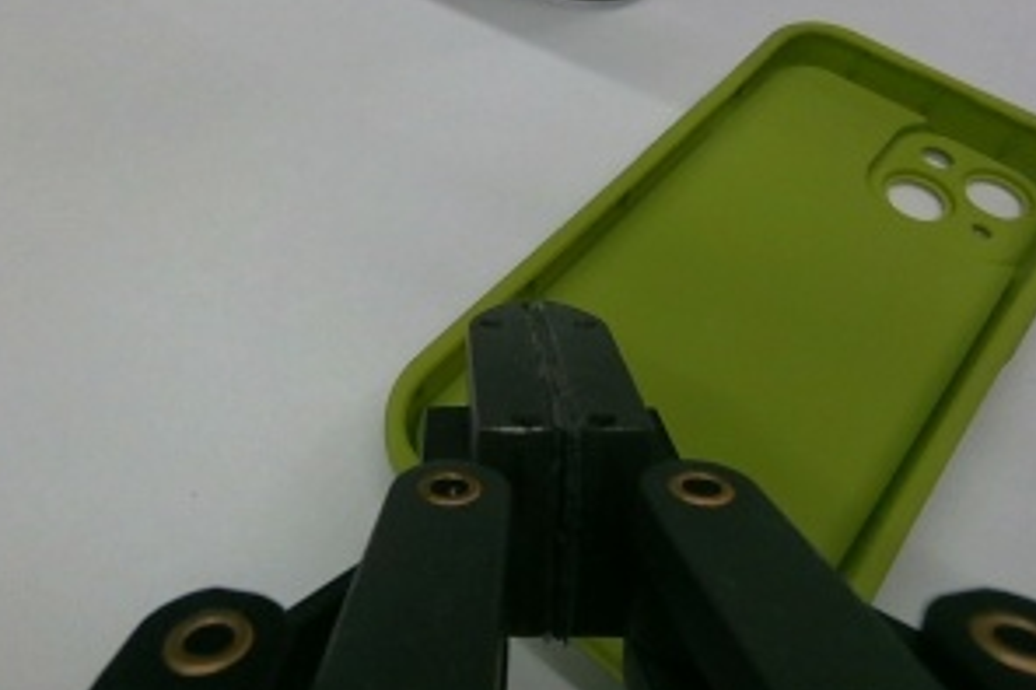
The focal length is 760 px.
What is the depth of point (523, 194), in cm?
16.6
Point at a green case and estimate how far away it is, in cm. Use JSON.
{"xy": [817, 257], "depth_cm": 15.6}
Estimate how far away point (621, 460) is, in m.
0.076
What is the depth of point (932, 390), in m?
0.139
